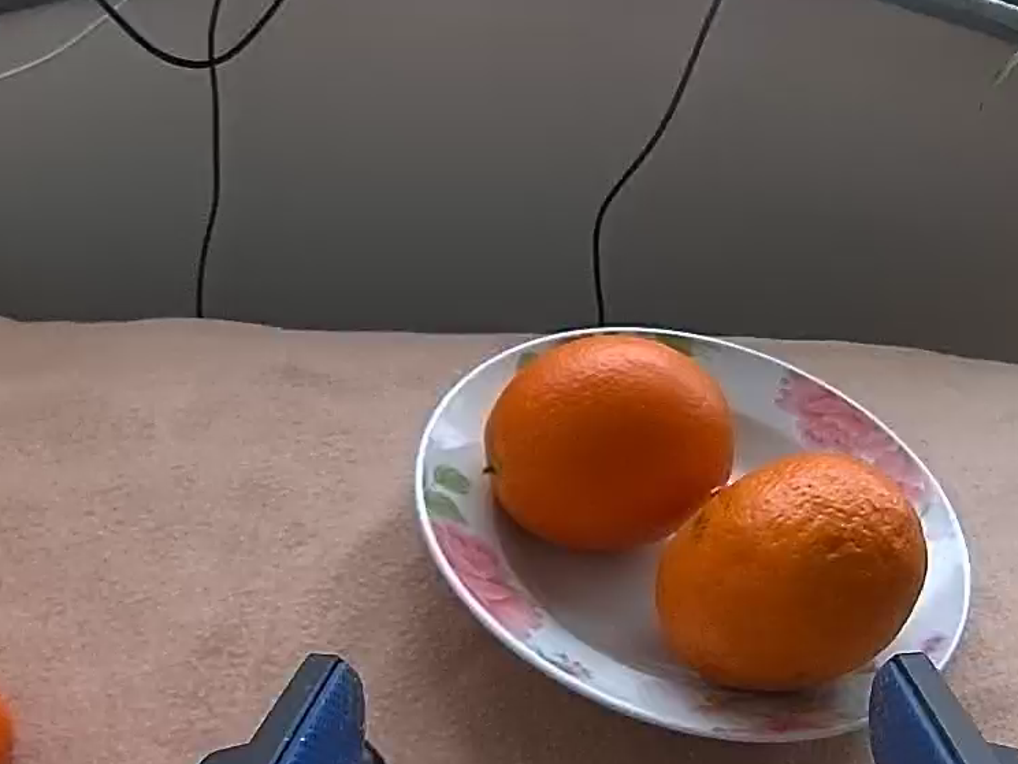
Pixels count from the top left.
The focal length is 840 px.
Edge to edge, how wide is the small orange fruit at (788, 581)?
(1) 2.8 in
(2) 1.7 in
Answer: (1)
Camera distance of the floral plate at (576, 618)?
(1) 18.2 in
(2) 9.3 in
Answer: (2)
Looking at this photo, what's the depth of the small orange fruit at (788, 581)?
(1) 7.4 in
(2) 3.5 in
Answer: (1)
